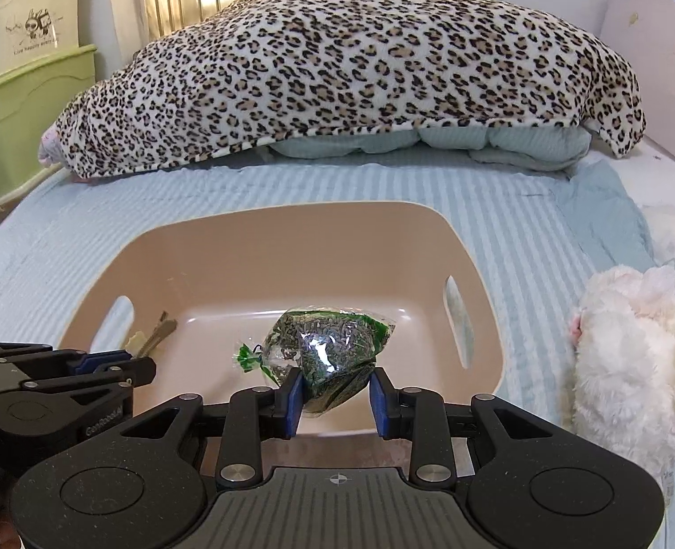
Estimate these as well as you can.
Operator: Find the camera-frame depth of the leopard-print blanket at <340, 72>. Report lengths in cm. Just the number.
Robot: 50.0
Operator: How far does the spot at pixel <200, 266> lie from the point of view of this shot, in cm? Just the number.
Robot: 31.6
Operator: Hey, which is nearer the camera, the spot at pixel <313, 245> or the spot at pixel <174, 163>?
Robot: spot at pixel <313, 245>
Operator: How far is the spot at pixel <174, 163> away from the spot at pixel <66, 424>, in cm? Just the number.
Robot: 69.4
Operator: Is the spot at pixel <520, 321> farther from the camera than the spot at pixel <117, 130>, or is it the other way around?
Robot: spot at pixel <117, 130>
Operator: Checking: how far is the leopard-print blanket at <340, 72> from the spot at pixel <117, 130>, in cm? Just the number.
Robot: 54.3
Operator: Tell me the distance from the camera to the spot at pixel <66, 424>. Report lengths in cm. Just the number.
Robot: 8.0
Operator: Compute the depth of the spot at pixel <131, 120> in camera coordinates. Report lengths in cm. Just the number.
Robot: 60.3
